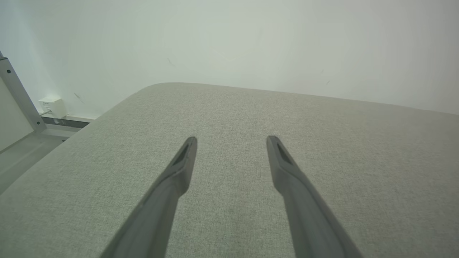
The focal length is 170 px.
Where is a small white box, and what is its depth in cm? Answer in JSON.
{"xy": [51, 106], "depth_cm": 74.7}
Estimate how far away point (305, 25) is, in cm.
53.4
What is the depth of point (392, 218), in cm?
18.7
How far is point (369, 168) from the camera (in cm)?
23.7
